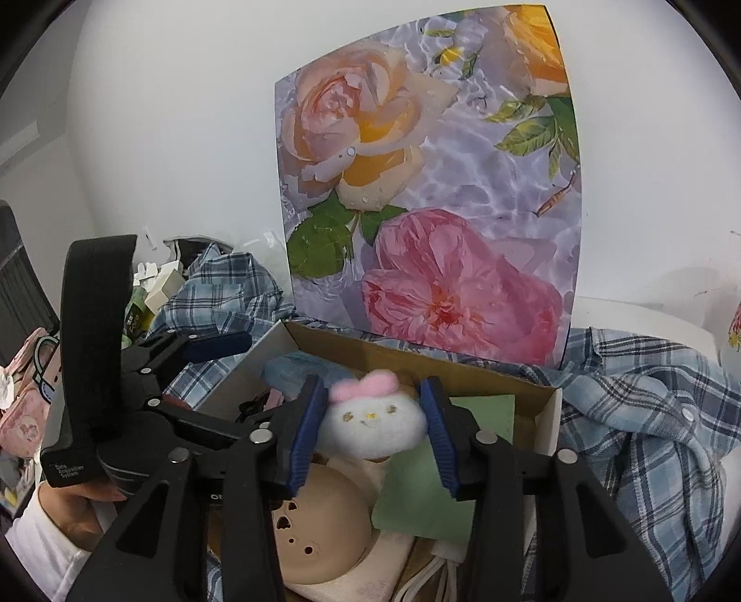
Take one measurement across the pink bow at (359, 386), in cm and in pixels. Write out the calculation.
True span ≈ 2.7 cm
Endpoints: (329, 391), (397, 380)
Span in the image = √((397 - 329)² + (391 - 380)²) = 69 px
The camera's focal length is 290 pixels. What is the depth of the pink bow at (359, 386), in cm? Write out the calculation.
Distance from the camera = focal length × true span / span in the image = 290 × 2.7 / 69 = 11.3 cm
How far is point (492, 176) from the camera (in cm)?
17.2
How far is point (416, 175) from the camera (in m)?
0.205
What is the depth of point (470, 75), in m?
0.147
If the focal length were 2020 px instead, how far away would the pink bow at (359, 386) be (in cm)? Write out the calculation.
Distance from the camera = focal length × true span / span in the image = 2020 × 2.7 / 69 = 79.0 cm
